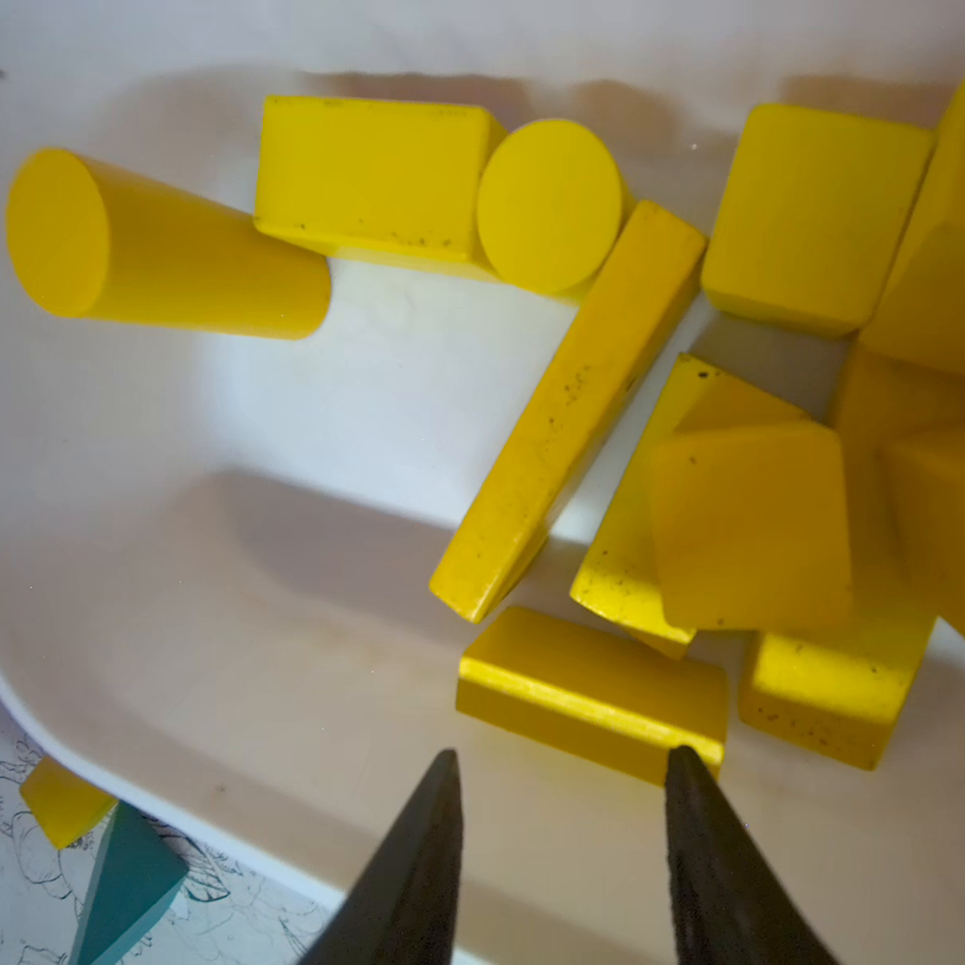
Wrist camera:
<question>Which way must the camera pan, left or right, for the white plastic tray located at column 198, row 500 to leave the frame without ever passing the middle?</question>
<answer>right</answer>
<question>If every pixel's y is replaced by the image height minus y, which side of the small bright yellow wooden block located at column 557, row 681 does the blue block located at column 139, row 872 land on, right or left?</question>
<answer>left</answer>
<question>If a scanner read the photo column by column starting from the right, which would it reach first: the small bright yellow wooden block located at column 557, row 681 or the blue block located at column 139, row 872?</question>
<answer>the small bright yellow wooden block</answer>
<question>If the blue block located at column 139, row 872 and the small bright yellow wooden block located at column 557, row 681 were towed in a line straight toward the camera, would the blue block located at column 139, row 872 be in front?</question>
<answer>no</answer>
